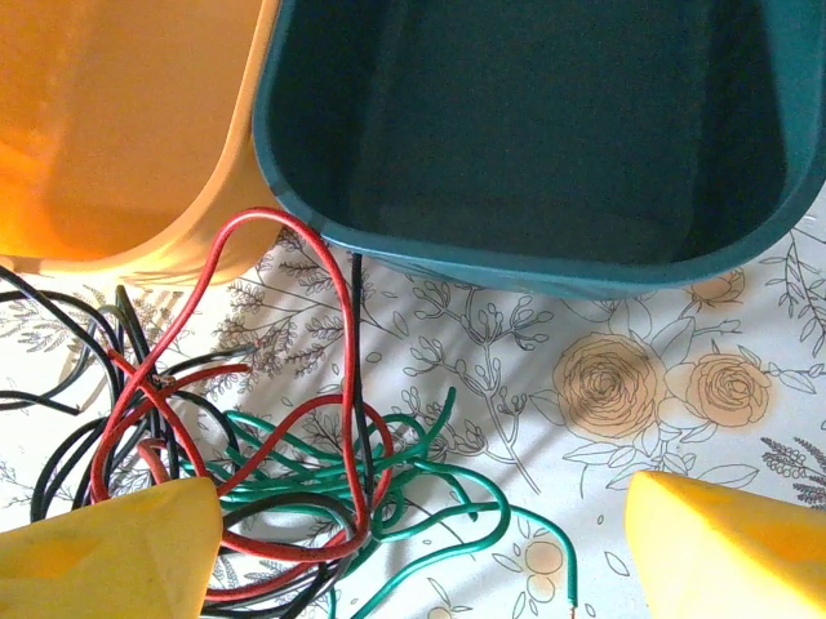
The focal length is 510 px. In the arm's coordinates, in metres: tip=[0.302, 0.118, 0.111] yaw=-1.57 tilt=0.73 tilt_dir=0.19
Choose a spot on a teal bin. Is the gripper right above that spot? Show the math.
Teal bin: pixel (516, 265)
Going straight down, the gripper lands at: (465, 476)
Offset right in the picture ≈ 0.021 m
Offset up in the picture ≈ 0.056 m
Picture right, in the arm's axes = (cos(yaw), sin(yaw)) = (cos(-1.57), sin(-1.57)) = (0.001, -1.000)
Picture up, in the arm's axes = (-sin(yaw), cos(yaw)) = (1.000, 0.001)
Move = offset right × picture right + offset up × picture up = 0.021 × (0.001, -1.000) + 0.056 × (1.000, 0.001) = (0.056, -0.021) m
Target = tip + move = (0.302, 0.118) + (0.056, -0.021) = (0.358, 0.097) m
Distance to move = √(0.056² + (-0.021)²) = 0.060 m
Lined up (within 0.02 m)? 0.060 ≥ 0.02, so no
